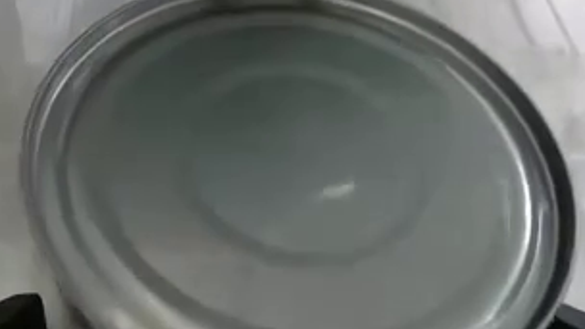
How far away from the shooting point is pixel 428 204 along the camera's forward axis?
0.094 metres

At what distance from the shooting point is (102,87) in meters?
0.099

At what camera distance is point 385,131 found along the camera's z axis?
101 mm

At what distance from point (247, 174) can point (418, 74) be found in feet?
0.111

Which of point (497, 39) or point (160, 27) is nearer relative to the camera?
point (160, 27)

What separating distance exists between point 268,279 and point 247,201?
0.013 meters

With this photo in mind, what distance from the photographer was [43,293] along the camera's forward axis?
114 mm

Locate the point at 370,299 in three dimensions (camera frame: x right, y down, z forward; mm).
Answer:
(10, 18, 85)

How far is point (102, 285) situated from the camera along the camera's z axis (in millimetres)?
80

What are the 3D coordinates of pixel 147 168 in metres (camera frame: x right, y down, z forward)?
(-0.022, 0.001, 0.092)

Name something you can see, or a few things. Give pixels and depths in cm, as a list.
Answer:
- can (299, 264): 8.7 cm

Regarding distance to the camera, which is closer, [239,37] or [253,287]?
[253,287]

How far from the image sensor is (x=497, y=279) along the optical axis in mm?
88

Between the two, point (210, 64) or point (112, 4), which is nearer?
point (210, 64)

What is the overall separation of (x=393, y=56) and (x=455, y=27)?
8.6 cm

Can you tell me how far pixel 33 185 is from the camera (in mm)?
86

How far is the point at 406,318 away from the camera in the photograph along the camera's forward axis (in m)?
0.084
